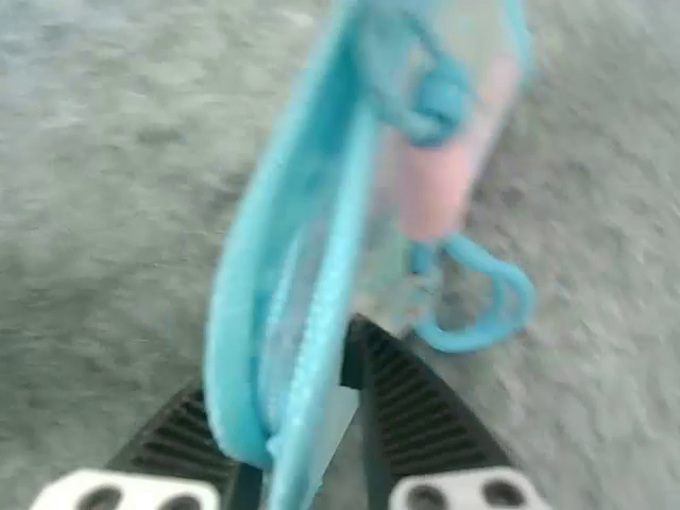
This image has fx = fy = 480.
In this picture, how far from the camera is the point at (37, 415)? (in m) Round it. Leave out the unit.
0.15
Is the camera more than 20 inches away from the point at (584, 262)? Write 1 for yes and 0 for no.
0
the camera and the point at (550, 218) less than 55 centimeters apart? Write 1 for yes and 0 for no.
1
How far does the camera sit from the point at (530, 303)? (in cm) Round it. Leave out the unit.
21
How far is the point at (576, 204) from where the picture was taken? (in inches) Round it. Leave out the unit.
9
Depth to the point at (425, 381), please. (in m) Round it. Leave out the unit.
0.10
